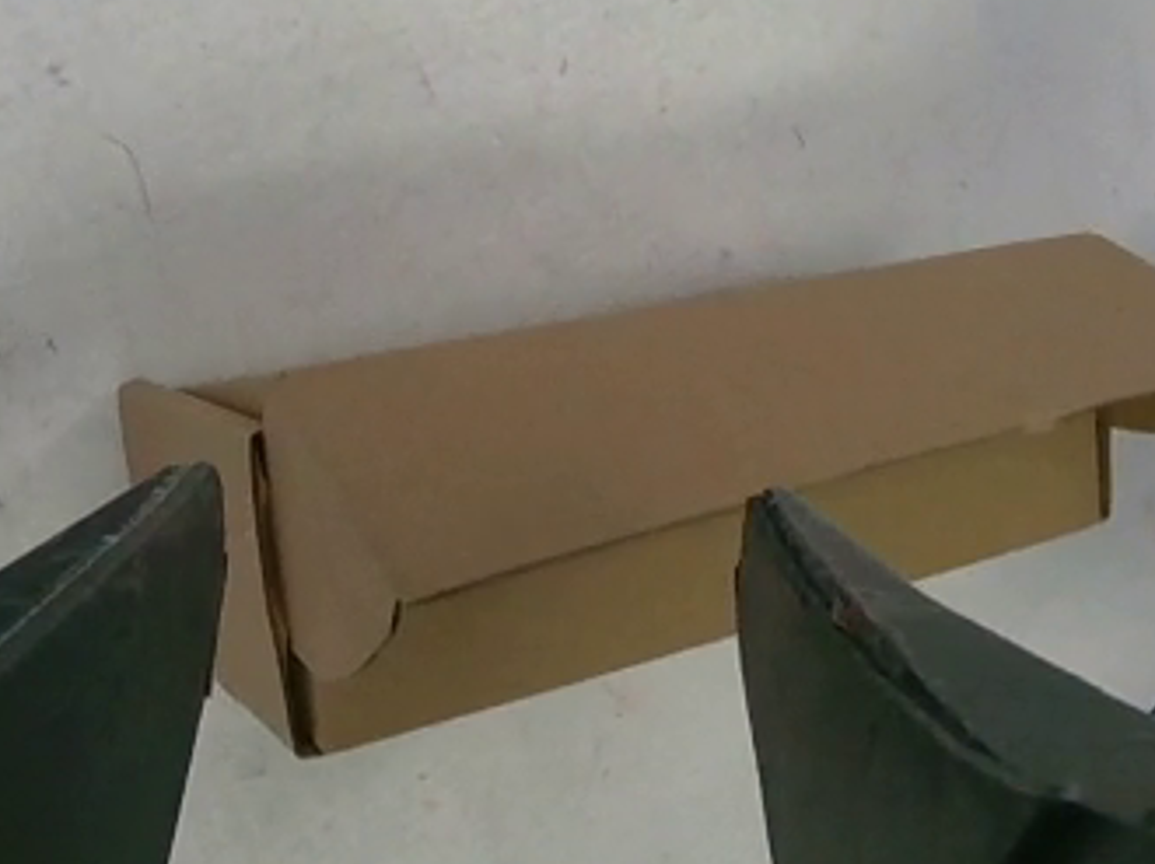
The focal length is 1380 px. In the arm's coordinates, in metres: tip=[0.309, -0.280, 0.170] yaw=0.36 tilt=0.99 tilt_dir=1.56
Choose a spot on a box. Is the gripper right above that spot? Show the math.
Box: at (484, 519)
Where the gripper would land: (290, 466)
Error right in the image: about 0.023 m
Error up in the image: about -0.007 m
Image right, in the arm's axes = (cos(yaw), sin(yaw)) = (cos(0.36), sin(0.36)) = (0.936, 0.352)
Image up, in the arm's axes = (-sin(yaw), cos(yaw)) = (-0.352, 0.936)
Move = error right * image right + error up * image up = 0.023 * (0.936, 0.352) + (-0.007) * (-0.352, 0.936) = (0.024, 0.002) m
New position = tip + move = (0.309, -0.280) + (0.024, 0.002) = (0.333, -0.278) m
Length of the move = sqrt(0.024^2 + 0.002^2) = 0.024 m
Lined up (within 0.02 m)? 0.024 >= 0.02, so no
